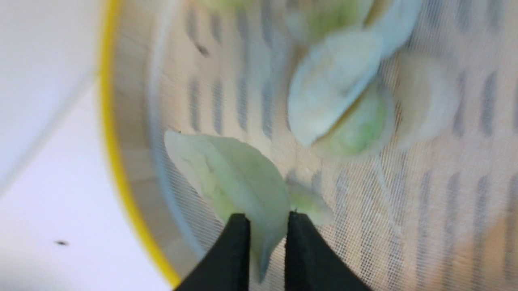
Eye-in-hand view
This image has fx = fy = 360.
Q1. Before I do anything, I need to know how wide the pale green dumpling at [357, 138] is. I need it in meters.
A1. Roughly 0.040 m

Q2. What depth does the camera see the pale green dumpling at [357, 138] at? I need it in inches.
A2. Roughly 7.2 in

